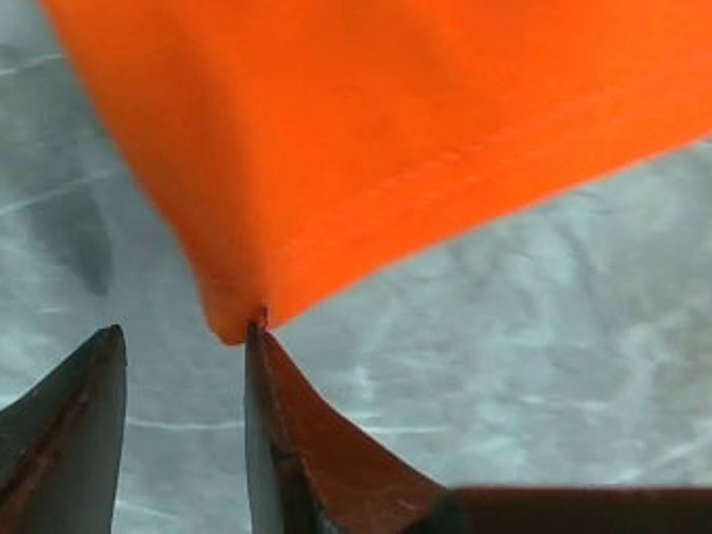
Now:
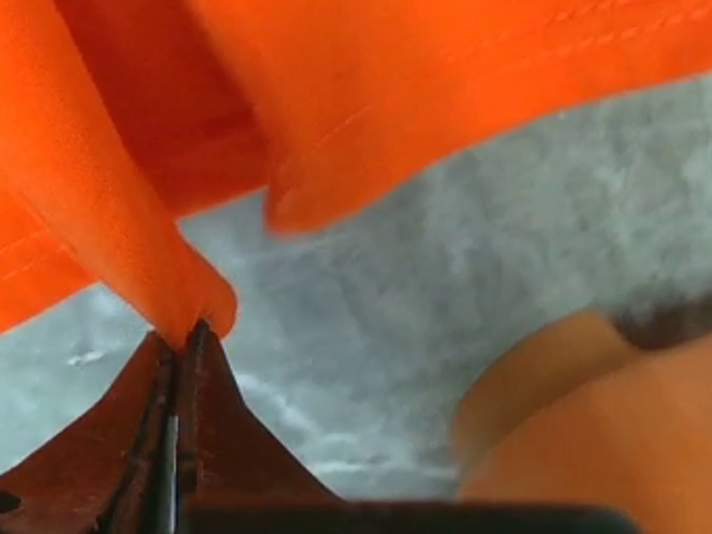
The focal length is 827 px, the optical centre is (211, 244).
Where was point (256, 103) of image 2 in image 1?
moved
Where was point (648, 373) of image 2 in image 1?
out of view
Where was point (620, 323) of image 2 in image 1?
out of view
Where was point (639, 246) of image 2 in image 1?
out of view
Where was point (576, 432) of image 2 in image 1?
out of view
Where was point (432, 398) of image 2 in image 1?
out of view
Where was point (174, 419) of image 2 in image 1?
on the gripper
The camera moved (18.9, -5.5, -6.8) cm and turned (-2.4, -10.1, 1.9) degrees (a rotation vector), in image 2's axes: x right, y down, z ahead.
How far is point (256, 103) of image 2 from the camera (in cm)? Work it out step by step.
Match in image 1: it moved, so can't triangulate
Depth by eye ≈ 13.9 cm
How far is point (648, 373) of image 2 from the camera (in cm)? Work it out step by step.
Match in image 1: out of view, so can't triangulate
Depth by eye ≈ 18.6 cm
